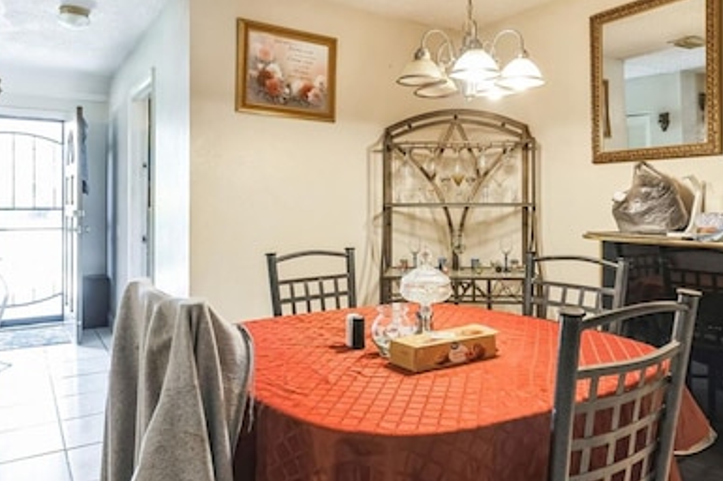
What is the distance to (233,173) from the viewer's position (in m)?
3.01

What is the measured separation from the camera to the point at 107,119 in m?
5.40

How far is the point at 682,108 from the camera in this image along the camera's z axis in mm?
2550

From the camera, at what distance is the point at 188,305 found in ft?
3.64

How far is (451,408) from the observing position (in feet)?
3.99

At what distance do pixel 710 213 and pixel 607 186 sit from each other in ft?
2.11

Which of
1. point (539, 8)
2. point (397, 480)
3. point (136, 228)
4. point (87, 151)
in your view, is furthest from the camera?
point (87, 151)

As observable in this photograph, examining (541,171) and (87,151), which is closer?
(541,171)

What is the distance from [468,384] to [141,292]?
0.83 m

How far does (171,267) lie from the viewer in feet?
10.6

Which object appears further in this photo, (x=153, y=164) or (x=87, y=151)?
(x=87, y=151)

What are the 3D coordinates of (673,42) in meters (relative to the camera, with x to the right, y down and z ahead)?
(1.53, -0.97, 2.58)

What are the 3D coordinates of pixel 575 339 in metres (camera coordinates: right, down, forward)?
(0.40, 0.18, 1.03)

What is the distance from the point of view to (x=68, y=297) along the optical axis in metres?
5.09

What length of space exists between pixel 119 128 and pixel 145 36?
1283 mm

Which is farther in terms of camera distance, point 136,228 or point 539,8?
point 136,228

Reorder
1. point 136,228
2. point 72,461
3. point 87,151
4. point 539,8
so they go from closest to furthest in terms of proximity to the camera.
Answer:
point 72,461 → point 539,8 → point 136,228 → point 87,151

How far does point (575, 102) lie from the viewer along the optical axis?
309 centimetres

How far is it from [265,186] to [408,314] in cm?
161

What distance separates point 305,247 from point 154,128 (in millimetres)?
1324

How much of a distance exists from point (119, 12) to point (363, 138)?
5.87 feet

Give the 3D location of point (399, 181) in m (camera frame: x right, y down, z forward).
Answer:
(0.25, -0.40, 3.57)

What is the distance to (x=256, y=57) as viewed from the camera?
303 centimetres
